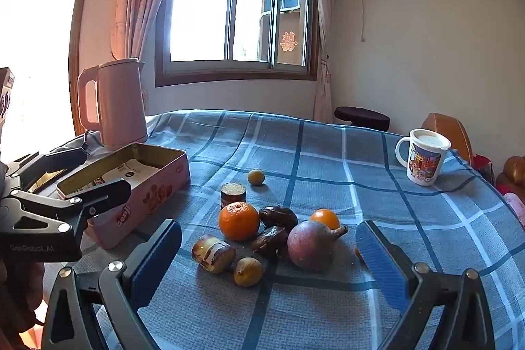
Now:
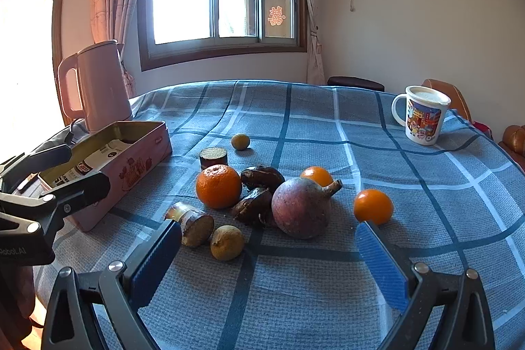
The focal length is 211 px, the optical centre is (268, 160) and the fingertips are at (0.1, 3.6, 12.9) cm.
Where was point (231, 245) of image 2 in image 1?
[253, 275]
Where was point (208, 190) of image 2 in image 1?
[231, 225]
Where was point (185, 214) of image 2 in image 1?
[213, 246]
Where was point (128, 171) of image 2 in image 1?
[151, 197]
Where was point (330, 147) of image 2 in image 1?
[337, 188]
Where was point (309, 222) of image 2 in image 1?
[318, 258]
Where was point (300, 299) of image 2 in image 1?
[307, 320]
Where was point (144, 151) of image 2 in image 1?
[167, 179]
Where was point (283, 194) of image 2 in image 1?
[299, 235]
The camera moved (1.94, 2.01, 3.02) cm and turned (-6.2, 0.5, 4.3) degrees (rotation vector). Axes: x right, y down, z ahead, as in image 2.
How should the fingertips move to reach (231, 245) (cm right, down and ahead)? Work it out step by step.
Match in image 1: (253, 275)
Lens distortion: too large to triangulate
Depth ≈ 14.7 cm
Right of the camera ≈ -2.8 cm
Down from the camera ≈ 6.4 cm
From the fingertips = (right, down, depth) - fingertips = (-2.8, 6.4, 14.7) - (0.1, 3.6, 12.9) = (-2.9, 2.8, 1.8) cm
Is that point where the fingertips would close? no
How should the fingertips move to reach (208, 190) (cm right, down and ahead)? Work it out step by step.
Match in image 1: (231, 225)
Lens distortion: small
Without the rotation = (231, 225) rotated by (6.2, -0.5, -4.3) degrees = (234, 203)
Shift in x = 234 - 208 = 26 px
Pixels from centre = 234 - 268 = -34 px
Depth = (focal length * move right - pixels from centre * move ahead) / shift = (211 * 1.94 - (-34) * 3.02) / 26 = (409.34 - (-102.68)) / 26 = 512.02 / 26 = 19.7 cm
Right of the camera = (x - centre x) * depth / focal length = (208 - 268) * 19.7 / 211 = -5.6 cm
Down from the camera = (y - centre y) * depth / focal length = (190 - 160) * 19.7 / 211 = 2.8 cm
From the fingertips = (right, down, depth) - fingertips = (-5.6, 2.8, 19.7) - (0.1, 3.6, 12.9) = (-5.7, -0.8, 6.8) cm
Is that point where the fingertips would close? no
